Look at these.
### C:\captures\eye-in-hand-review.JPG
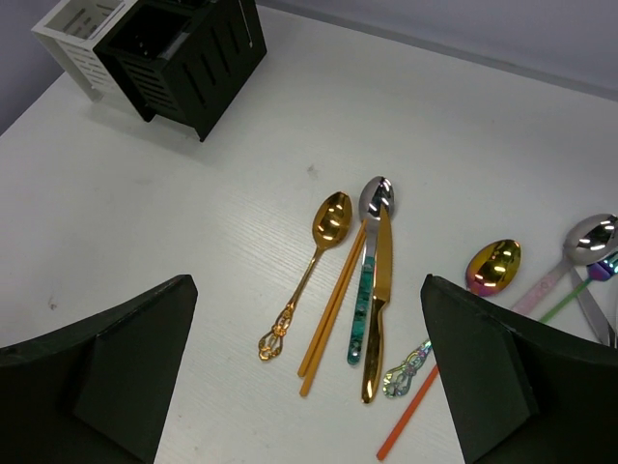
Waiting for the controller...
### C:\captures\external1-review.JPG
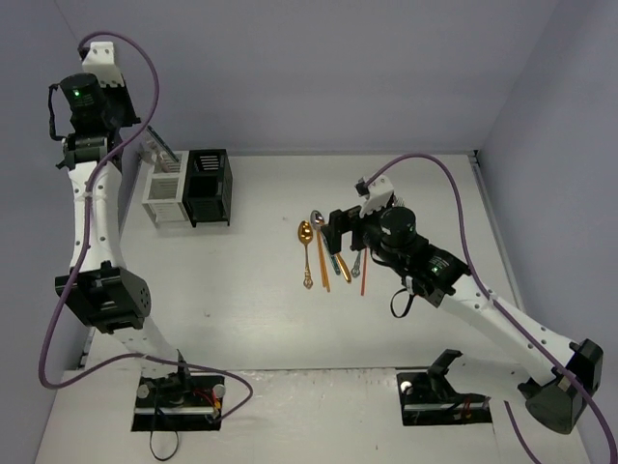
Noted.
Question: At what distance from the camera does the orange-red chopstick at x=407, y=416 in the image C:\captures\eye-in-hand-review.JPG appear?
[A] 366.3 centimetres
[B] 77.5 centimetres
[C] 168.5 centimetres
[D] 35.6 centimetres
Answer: [D]

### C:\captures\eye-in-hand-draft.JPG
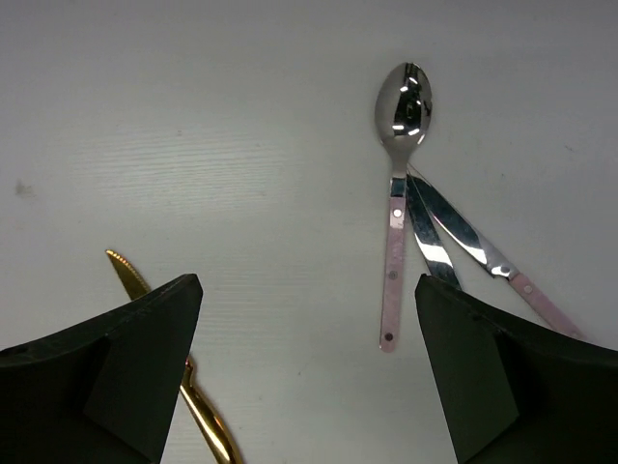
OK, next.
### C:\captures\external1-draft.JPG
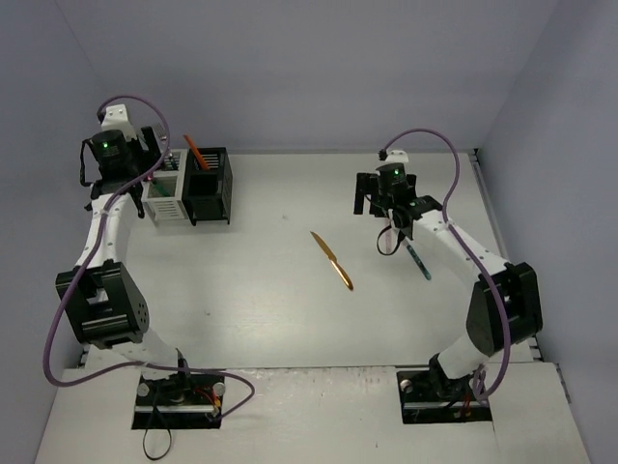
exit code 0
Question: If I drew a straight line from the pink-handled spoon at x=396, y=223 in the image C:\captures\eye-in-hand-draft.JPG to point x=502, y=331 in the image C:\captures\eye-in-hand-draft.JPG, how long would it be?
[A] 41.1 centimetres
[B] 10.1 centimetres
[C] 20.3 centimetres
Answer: [C]

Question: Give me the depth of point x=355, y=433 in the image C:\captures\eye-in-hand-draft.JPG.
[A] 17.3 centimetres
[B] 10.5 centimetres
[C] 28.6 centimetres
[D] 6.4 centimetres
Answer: [C]

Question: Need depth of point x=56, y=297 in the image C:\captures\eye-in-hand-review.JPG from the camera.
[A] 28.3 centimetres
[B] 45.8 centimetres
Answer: [B]

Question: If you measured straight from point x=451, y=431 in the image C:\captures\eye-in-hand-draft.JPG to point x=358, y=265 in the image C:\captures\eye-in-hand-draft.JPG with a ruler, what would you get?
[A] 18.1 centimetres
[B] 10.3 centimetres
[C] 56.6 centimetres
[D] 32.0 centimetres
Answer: [A]

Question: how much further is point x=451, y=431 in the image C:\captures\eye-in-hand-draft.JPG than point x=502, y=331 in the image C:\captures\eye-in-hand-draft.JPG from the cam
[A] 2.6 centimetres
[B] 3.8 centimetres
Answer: [A]

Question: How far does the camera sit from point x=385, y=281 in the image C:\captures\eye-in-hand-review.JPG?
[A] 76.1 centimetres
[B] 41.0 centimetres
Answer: [B]

